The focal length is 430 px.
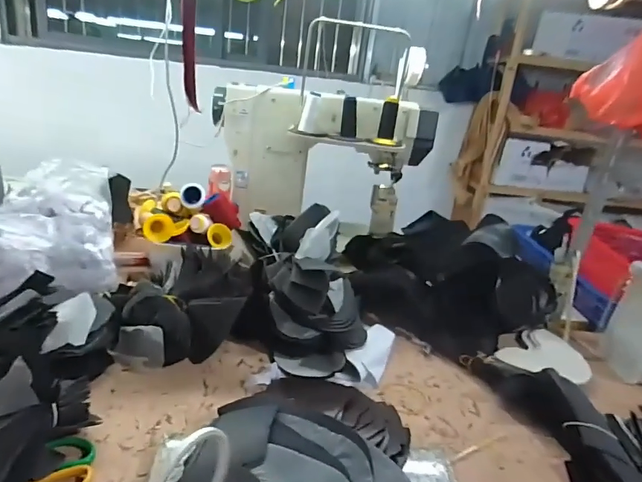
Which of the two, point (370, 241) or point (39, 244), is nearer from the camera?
point (39, 244)

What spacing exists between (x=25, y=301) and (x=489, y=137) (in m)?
2.055

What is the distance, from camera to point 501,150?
7.126 feet

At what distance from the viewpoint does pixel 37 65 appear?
133.3 centimetres

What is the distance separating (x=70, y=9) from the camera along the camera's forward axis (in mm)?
2181

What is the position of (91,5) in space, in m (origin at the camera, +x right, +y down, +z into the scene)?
(-1.225, -1.254, 2.199)

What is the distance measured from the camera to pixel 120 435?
1.946 ft

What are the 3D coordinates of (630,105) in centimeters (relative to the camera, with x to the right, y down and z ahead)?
(58.7, -25.8, 82.2)

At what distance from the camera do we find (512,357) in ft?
2.851

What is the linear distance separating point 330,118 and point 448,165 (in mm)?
1387

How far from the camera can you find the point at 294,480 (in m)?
0.502

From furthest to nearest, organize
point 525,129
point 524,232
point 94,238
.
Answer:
point 525,129
point 524,232
point 94,238

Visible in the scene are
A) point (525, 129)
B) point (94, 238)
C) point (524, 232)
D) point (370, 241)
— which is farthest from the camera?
point (525, 129)

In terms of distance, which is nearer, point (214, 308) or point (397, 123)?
point (214, 308)

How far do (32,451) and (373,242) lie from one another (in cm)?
75.1

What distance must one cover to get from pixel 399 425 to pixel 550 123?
194.6 centimetres

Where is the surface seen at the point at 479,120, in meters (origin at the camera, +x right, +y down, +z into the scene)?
(0.791, -0.604, 2.141)

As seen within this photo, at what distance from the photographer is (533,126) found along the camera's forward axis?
83.96 inches

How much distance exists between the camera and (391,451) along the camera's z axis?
58.0 centimetres

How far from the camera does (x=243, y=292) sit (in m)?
0.750

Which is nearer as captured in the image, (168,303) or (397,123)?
(168,303)

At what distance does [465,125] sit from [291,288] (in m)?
1.807

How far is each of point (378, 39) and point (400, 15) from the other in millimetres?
216
